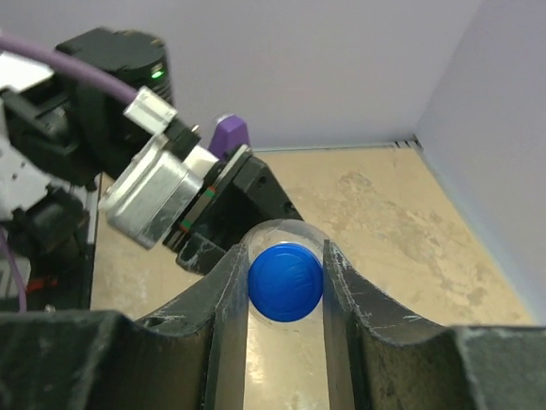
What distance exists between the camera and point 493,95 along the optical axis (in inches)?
27.80

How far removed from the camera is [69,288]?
0.547m

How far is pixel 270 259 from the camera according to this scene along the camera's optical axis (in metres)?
0.126

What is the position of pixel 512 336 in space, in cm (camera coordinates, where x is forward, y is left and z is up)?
(3.3, -2.2, -1.2)

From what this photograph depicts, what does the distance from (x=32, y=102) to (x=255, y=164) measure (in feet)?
0.623

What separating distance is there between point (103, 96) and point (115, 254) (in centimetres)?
43.1

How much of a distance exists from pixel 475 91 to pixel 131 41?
0.733 meters

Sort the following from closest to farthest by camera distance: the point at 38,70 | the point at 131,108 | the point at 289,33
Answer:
1. the point at 131,108
2. the point at 38,70
3. the point at 289,33

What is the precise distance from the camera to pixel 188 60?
0.687 metres

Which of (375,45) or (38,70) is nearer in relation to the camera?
(38,70)

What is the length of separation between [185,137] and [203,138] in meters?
0.664

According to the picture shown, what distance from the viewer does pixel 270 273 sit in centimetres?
10.7

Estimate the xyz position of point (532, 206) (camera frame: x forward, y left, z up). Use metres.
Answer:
(0.640, -0.467, -0.003)

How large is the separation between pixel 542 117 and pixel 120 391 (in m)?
0.770

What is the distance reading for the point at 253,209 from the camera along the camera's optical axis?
247 millimetres

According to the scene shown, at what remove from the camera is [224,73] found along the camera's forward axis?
723 millimetres

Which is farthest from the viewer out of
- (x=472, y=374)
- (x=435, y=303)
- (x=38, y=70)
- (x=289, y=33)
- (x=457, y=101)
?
(x=457, y=101)

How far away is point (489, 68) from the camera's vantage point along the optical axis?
713mm

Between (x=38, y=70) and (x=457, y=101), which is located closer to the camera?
(x=38, y=70)

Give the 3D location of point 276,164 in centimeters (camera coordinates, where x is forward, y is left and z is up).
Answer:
(80.1, -0.7, 8.7)

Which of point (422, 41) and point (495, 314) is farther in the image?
point (422, 41)

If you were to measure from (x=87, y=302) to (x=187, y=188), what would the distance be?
459mm

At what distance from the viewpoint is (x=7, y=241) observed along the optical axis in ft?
1.569
